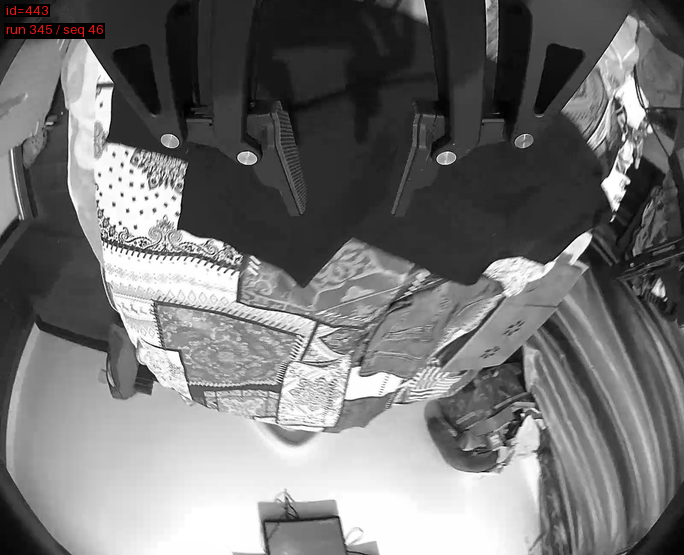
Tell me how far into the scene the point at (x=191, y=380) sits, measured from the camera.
Around 478 millimetres.

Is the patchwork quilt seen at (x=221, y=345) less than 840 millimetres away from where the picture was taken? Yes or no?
Yes.

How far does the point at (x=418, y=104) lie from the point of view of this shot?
Around 61 millimetres.

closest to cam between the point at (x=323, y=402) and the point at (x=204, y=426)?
The point at (x=323, y=402).

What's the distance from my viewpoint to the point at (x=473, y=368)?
Around 868 millimetres.

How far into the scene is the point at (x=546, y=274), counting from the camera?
Around 575 millimetres.

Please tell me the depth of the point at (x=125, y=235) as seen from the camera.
Around 251 millimetres.

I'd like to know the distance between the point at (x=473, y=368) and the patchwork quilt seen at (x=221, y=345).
Around 856 millimetres.

